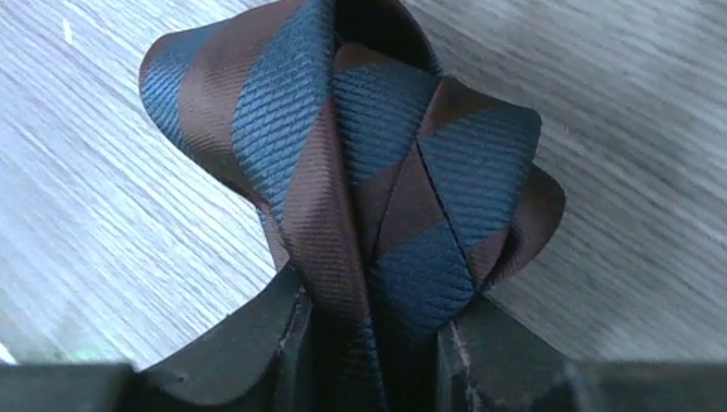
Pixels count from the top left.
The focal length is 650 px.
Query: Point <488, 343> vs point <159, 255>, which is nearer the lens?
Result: Point <488, 343>, I think.
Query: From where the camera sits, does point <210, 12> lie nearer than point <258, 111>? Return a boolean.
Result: False
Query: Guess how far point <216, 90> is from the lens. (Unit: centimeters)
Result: 11.1 cm, roughly.
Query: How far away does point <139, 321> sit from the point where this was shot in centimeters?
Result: Depth: 23.7 cm.
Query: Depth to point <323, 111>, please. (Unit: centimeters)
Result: About 9.6 cm.
